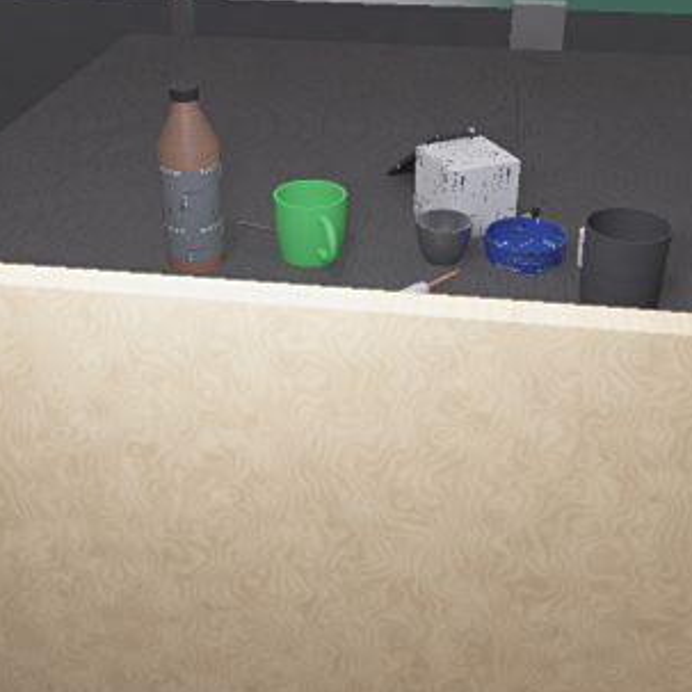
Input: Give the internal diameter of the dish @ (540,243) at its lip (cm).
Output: 9
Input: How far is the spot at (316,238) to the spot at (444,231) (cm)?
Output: 14
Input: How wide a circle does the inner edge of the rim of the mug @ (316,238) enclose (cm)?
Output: 7
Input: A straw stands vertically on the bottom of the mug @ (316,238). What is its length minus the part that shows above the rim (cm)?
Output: 7
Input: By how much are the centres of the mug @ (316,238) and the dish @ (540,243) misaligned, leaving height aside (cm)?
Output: 24
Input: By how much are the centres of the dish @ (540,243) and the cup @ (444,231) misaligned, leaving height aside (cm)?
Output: 9
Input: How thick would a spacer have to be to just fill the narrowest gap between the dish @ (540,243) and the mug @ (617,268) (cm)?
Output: 4
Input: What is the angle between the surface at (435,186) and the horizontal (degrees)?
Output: 90
